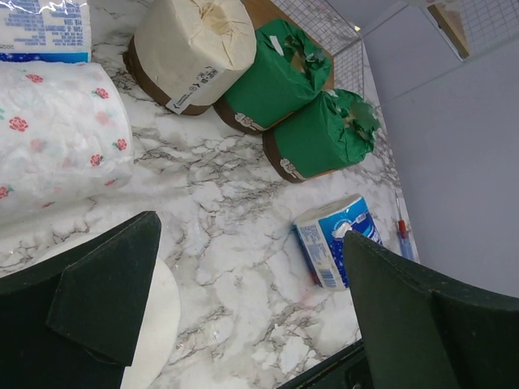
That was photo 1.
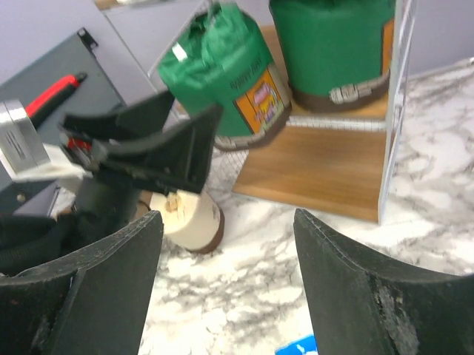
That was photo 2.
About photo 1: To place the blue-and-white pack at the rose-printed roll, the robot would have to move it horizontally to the left in the image.
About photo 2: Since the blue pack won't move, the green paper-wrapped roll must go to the right in the image to meet it.
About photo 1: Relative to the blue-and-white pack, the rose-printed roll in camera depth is closer.
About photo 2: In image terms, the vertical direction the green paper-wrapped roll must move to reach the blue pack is down.
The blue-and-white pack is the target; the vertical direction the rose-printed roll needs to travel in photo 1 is down.
